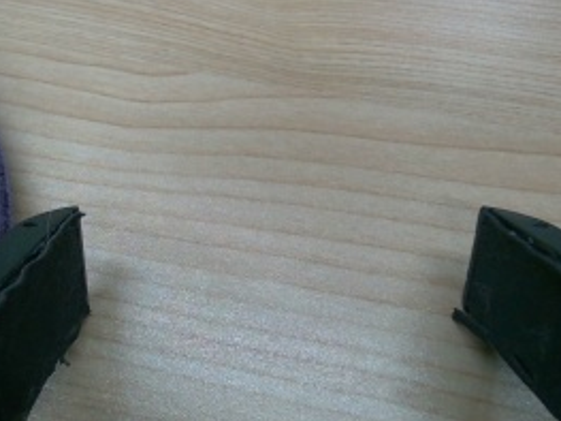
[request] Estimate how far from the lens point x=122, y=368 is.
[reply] Depth: 92 millimetres.
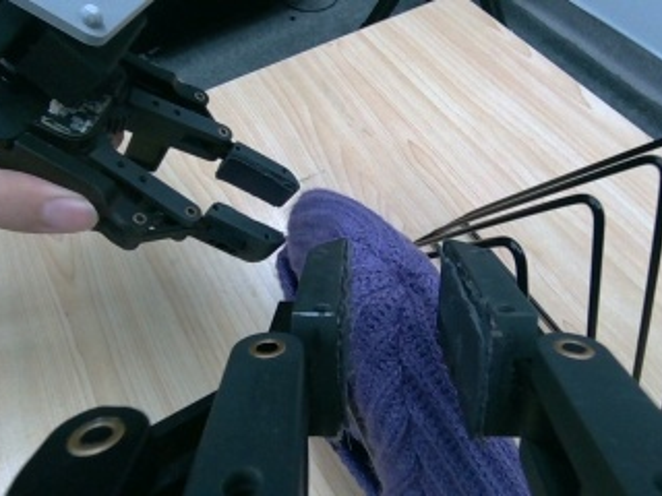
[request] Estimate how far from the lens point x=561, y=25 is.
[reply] Depth: 1365 millimetres.
